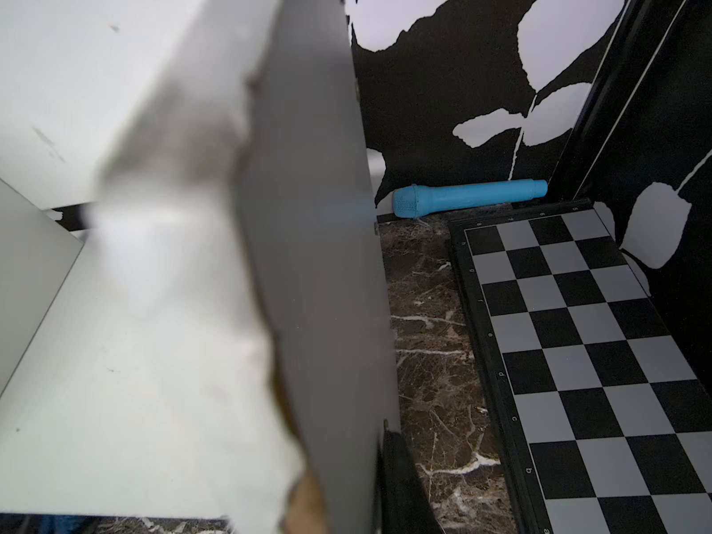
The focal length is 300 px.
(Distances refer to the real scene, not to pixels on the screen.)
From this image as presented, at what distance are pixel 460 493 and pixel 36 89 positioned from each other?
398 mm

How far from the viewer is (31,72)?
112mm

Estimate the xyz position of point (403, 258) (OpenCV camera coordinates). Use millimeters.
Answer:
(70, -11, 446)

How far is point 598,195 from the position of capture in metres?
0.420

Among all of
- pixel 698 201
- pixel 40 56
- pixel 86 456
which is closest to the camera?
pixel 40 56

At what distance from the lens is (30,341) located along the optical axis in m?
0.171

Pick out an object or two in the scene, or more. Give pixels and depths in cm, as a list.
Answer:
- brown marble bench (432,352): 36.9 cm
- blue microphone (470,197): 46.5 cm
- leaf-patterned wall (427,83): 36.0 cm
- checkerboard (599,346): 30.3 cm

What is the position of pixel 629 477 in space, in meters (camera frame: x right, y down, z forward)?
(0.228, 0.164, 0.249)

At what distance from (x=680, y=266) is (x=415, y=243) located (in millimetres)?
285

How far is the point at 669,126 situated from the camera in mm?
313

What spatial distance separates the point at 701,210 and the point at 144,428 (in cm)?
46.5

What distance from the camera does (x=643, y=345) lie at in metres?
0.297

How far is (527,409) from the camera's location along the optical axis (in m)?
0.286

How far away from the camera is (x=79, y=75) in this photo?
4.29 inches

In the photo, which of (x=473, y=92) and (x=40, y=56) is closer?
(x=40, y=56)

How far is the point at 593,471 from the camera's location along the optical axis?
0.834 ft

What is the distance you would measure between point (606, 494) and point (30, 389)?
16.03 inches

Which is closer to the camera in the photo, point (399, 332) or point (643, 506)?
point (643, 506)
